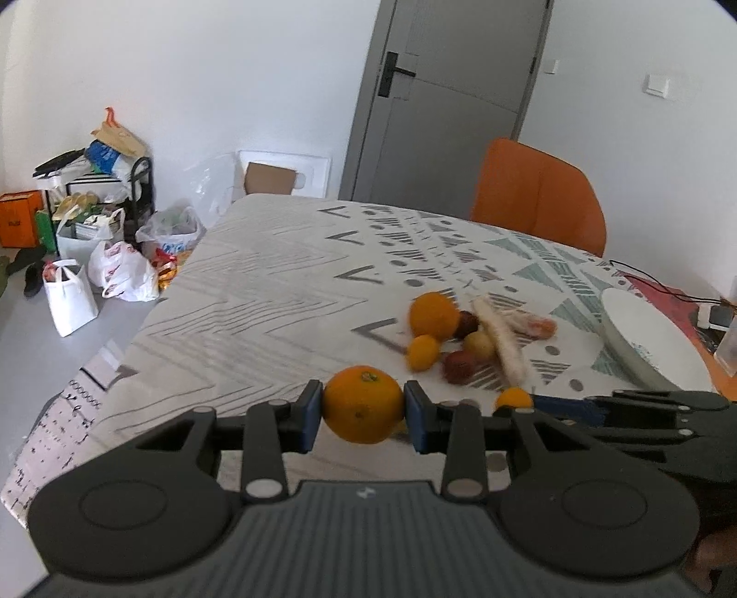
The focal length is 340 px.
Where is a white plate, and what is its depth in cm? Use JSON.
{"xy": [651, 345], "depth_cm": 34.4}
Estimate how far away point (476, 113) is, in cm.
148.7
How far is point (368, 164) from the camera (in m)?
1.591
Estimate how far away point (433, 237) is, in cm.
45.4
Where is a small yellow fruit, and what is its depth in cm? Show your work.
Position in the image: (423, 352)
Endpoints: (408, 367), (435, 339)
Apparent size = sqrt((435 - 408)**2 + (367 - 339)**2) = 39 px
Real size ~ 2.8 cm
Depth = focal length * real size / apparent size = 340 * 2.8 / 39 = 24.4 cm
